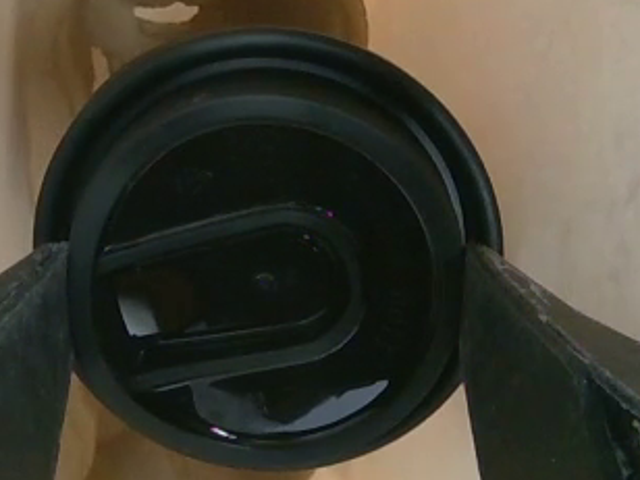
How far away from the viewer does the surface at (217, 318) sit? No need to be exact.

about 0.15 m

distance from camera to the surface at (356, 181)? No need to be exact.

about 0.14 m

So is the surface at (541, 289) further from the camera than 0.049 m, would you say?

yes

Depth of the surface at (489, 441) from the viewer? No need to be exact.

about 0.12 m

